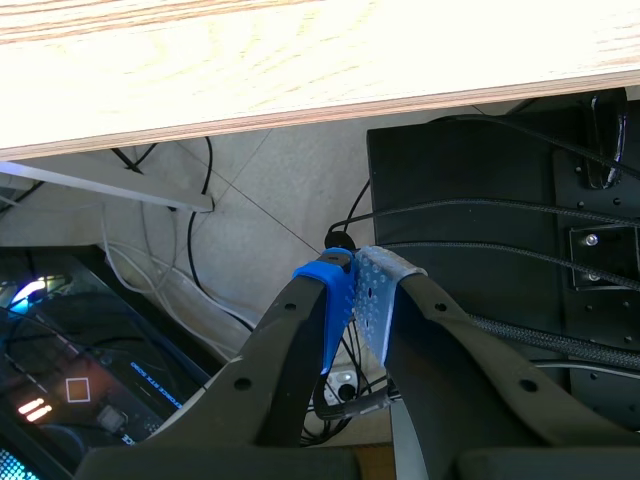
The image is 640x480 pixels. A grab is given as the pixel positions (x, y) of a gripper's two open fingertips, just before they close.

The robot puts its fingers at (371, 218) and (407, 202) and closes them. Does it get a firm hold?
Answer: No

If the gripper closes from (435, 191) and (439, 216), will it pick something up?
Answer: No

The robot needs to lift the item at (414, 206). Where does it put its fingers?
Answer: [[395, 194], [400, 224]]

